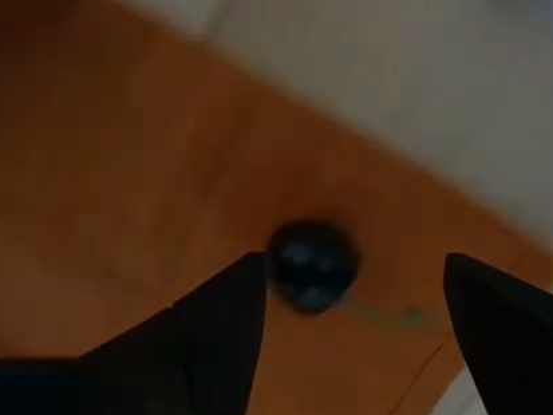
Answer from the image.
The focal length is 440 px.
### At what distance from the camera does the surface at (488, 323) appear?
81 mm

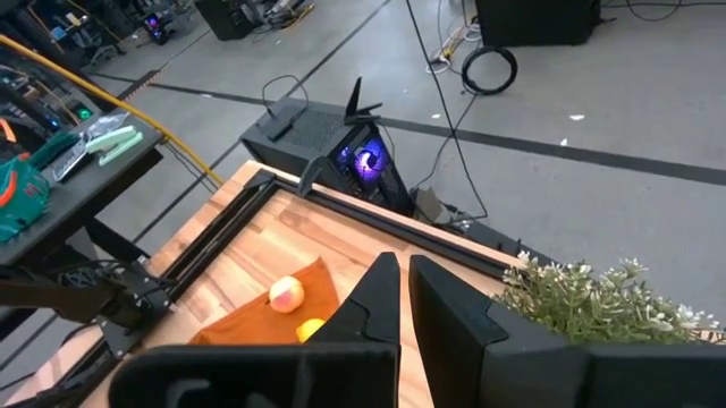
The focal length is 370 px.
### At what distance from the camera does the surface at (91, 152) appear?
895 mm

